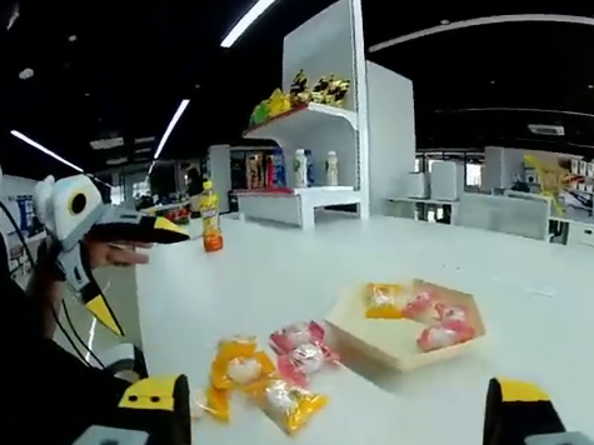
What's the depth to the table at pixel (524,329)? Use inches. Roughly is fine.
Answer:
10 in
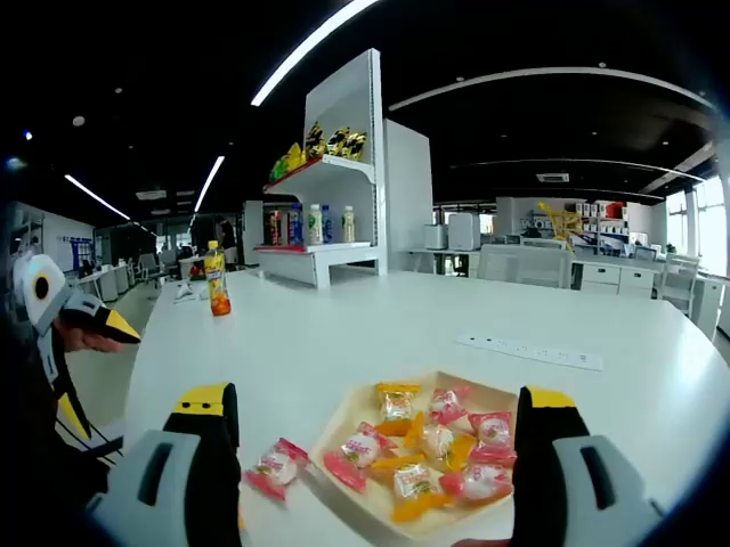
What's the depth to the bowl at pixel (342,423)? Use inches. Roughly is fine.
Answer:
8 in
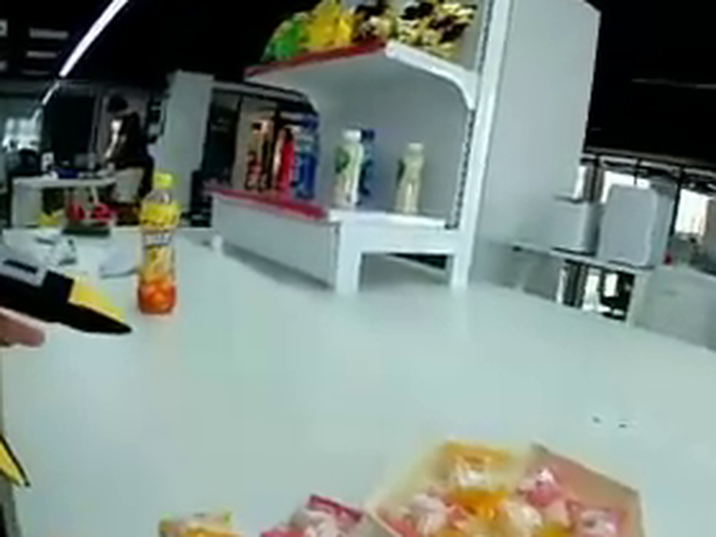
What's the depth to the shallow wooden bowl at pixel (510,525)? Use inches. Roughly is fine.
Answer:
13 in
